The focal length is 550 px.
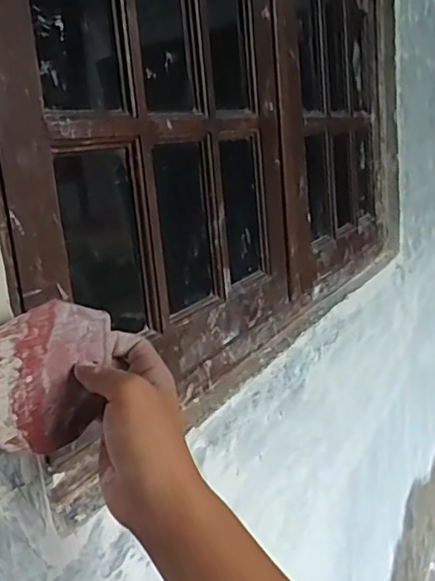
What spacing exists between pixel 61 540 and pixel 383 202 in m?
1.04

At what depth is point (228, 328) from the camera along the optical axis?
2.292 feet

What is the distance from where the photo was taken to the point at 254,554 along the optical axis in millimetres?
329

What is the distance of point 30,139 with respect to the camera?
1.383 ft

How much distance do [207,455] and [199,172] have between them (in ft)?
1.06

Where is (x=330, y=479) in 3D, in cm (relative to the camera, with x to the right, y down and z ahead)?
(19.4, 32.7, 98.6)

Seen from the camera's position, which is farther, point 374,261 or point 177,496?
point 374,261

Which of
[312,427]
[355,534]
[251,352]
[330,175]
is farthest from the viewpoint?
[355,534]

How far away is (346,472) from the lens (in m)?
1.07

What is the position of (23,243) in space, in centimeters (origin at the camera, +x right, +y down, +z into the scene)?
(-15.1, -3.7, 42.2)

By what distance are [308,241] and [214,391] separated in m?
0.36

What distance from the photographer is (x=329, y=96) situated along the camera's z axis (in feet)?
3.28

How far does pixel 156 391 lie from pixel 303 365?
1.699ft

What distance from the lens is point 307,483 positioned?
897 mm

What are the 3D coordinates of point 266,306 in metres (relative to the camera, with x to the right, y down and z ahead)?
(0.069, 0.022, 0.789)

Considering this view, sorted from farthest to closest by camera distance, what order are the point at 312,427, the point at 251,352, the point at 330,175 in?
the point at 330,175, the point at 312,427, the point at 251,352

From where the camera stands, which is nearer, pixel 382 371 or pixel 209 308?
pixel 209 308

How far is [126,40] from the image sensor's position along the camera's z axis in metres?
0.51

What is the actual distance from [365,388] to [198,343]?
59.0 cm

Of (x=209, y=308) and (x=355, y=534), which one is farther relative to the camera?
(x=355, y=534)

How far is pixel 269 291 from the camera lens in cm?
79.1

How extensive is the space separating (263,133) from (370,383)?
0.62 metres

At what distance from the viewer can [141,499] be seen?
0.32 metres
